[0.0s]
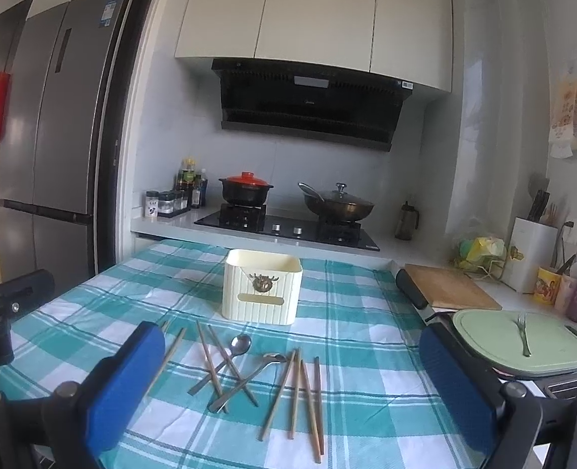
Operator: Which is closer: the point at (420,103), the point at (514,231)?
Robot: point at (514,231)
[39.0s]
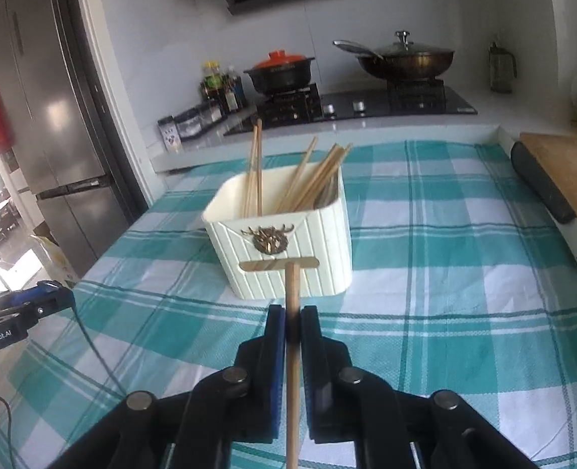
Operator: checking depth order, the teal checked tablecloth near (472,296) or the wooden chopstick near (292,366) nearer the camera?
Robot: wooden chopstick
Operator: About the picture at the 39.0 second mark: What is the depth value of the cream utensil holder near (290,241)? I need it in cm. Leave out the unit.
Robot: 33.0
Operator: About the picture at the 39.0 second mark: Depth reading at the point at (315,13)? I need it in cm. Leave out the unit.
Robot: 100.1
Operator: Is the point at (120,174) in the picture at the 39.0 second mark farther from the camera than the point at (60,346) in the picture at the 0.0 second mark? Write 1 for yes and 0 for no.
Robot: 1
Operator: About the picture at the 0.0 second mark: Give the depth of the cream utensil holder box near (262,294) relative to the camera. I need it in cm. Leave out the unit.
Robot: 62.5
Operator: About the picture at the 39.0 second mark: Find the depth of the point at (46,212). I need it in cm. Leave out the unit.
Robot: 129.5
